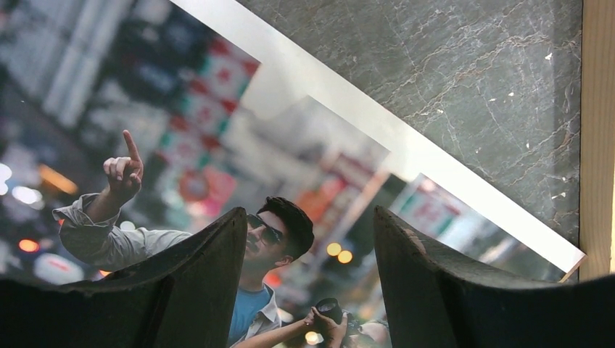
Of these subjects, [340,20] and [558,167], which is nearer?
[340,20]

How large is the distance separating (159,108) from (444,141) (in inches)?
6.00

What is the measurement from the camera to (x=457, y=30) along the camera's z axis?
159 millimetres

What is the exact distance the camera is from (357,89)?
0.160 meters

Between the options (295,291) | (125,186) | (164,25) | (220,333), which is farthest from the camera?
(295,291)

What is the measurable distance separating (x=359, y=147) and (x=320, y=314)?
0.358ft

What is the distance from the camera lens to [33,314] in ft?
0.130

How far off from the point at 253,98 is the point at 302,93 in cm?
2.5

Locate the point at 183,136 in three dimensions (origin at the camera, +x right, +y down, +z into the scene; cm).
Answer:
(-6.6, -1.9, 16.1)

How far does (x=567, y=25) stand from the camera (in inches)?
6.41

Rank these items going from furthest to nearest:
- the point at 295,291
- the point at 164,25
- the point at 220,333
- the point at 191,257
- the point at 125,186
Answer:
the point at 295,291 > the point at 125,186 > the point at 164,25 > the point at 220,333 > the point at 191,257

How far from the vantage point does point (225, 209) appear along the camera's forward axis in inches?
6.85

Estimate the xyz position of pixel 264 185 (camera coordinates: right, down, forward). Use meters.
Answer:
(-0.026, 0.006, 0.172)

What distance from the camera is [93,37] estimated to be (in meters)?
0.144

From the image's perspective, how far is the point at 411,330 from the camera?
93 mm

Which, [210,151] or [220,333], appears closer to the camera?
[220,333]

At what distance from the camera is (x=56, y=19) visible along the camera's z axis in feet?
0.462

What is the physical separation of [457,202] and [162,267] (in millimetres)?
160

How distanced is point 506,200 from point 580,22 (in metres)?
0.100

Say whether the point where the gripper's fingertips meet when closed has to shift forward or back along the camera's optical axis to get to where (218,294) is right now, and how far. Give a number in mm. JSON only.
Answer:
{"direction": "back", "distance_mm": 45}

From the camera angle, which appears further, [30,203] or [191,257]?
[30,203]

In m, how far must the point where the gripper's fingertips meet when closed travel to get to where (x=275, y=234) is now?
0.040

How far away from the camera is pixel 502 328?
0.175 feet

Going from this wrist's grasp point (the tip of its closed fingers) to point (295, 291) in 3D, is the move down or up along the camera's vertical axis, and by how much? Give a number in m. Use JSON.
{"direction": "down", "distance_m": 0.053}

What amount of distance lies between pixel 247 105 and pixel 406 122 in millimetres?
85

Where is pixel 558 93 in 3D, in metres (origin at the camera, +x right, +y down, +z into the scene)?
(0.137, -0.045, 0.173)

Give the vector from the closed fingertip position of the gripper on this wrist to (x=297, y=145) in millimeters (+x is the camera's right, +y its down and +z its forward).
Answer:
(-6, -34, 17)
